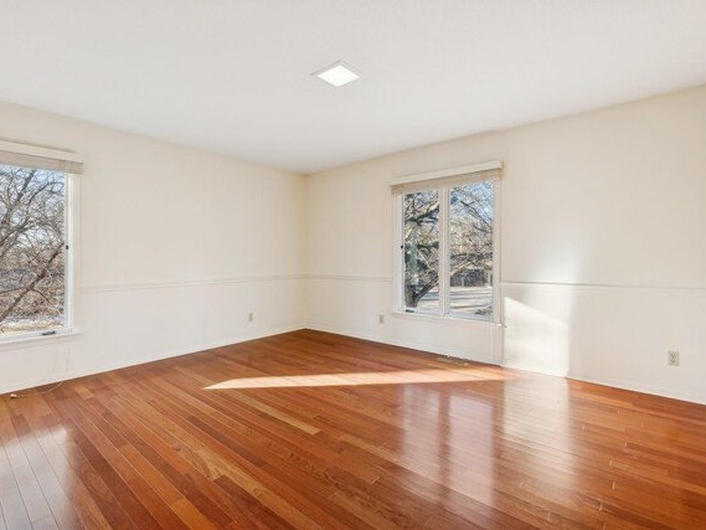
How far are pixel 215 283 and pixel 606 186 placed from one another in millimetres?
4309

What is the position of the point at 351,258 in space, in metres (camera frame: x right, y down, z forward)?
(-0.02, -0.09, 5.21)

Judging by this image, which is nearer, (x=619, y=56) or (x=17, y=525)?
(x=17, y=525)

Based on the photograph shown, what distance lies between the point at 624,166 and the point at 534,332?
168 centimetres

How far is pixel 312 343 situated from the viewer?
4.78 m

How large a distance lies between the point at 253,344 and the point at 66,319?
2.04 m

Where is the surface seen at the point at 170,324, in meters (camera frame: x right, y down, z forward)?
(-2.13, 0.69, 4.12)

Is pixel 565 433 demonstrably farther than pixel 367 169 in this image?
No

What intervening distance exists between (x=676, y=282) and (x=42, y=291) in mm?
5485

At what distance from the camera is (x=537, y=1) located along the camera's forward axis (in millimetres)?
1890

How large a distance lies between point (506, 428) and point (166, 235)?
382 cm

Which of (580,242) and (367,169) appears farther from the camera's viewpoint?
(367,169)

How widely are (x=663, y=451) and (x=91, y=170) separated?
16.5 ft

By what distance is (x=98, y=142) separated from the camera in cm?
350

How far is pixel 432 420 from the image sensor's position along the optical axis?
102 inches

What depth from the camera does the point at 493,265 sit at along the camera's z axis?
3946 mm

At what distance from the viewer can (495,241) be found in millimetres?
3906

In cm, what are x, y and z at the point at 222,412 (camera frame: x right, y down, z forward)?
(-98, 110, 266)

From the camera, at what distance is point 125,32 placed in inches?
81.3

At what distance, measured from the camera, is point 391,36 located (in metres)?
2.16

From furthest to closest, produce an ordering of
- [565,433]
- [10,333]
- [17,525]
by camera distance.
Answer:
1. [10,333]
2. [565,433]
3. [17,525]

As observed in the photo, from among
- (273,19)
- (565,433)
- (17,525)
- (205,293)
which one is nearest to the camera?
(17,525)

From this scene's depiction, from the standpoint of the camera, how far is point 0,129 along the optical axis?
296cm
